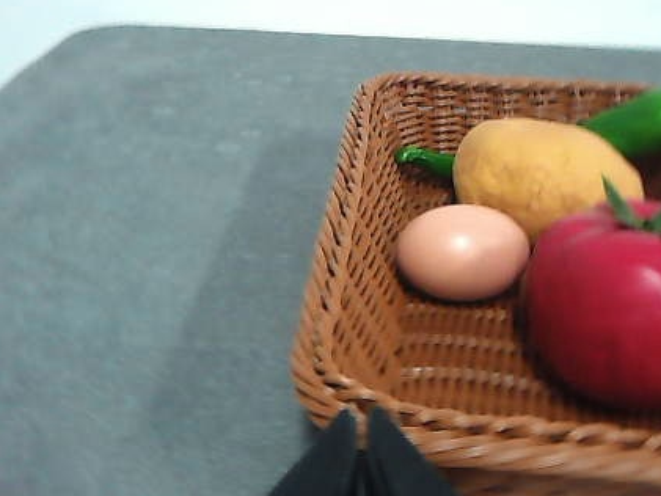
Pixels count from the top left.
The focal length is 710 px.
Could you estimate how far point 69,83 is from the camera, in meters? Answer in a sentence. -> Its depth is about 0.580 metres.
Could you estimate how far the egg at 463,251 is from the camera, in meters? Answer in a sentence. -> Its depth is about 0.303 metres.
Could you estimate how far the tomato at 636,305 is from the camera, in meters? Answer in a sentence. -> Its depth is about 0.231 metres.
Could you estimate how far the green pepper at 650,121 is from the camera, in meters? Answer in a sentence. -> Its depth is about 0.366 metres.
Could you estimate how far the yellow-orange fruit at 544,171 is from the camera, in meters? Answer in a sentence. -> Its depth is about 0.327 metres.
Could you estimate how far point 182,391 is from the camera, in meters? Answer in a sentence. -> Its depth is about 0.289 metres.
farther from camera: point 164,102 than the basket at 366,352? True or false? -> true
